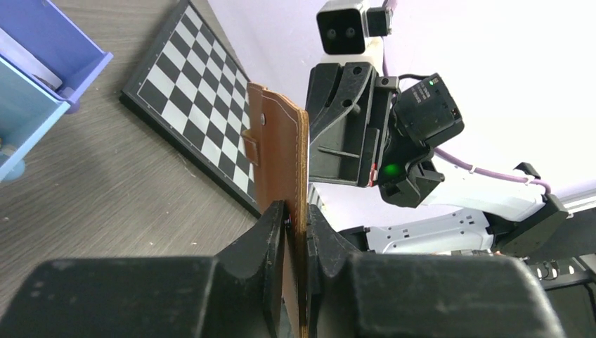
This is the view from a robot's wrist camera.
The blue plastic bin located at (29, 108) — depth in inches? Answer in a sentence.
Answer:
Relative to the camera, the blue plastic bin located at (29, 108) sits at a depth of 8.0 in.
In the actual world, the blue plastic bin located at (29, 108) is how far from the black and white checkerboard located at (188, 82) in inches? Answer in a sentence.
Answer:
Between the blue plastic bin located at (29, 108) and the black and white checkerboard located at (188, 82), the distance is 10.3 in.
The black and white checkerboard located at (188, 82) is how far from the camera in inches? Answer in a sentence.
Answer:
The distance between the lens and the black and white checkerboard located at (188, 82) is 17.7 in.
